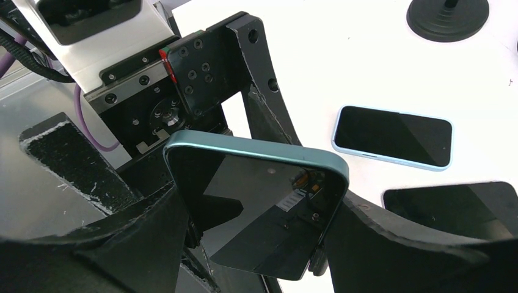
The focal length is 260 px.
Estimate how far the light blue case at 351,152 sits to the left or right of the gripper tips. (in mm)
131 millimeters right

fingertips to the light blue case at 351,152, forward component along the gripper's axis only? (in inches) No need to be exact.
6 inches

